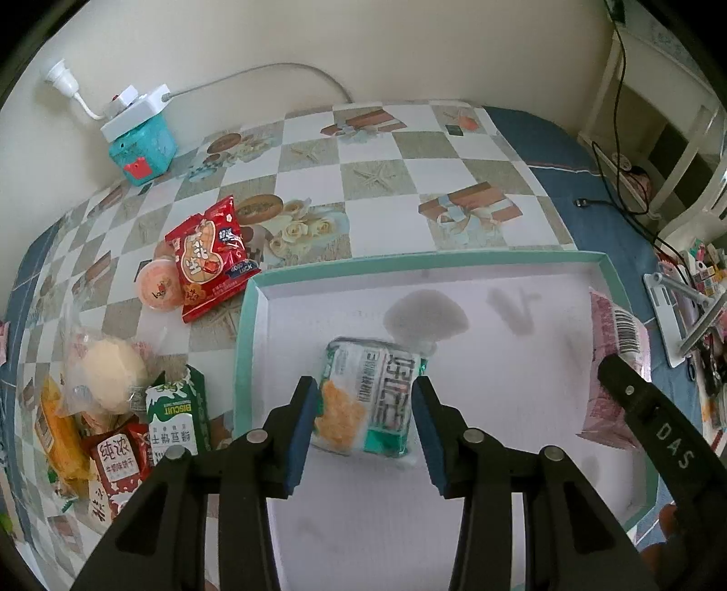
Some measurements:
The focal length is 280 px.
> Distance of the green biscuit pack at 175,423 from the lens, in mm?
Looks like 136 millimeters.
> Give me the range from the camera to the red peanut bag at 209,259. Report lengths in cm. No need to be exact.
It's roughly 18 centimeters from the lens.
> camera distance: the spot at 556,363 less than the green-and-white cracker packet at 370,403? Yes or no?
no
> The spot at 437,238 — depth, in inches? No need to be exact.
8 inches.
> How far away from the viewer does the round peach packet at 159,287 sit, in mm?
Depth: 178 millimeters.
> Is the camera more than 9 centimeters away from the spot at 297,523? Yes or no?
yes
